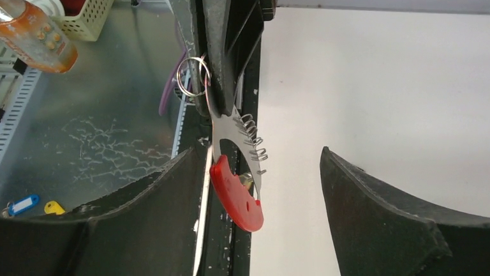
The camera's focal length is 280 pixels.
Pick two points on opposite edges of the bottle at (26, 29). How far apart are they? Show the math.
Real size ~ 9.6 cm
Endpoints: (10, 49), (41, 11)
Size in the image = sqrt((41 - 10)**2 + (49 - 11)**2) = 49 px
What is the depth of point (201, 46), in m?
0.16
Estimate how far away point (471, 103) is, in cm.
59.5
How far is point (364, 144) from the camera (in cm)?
55.5
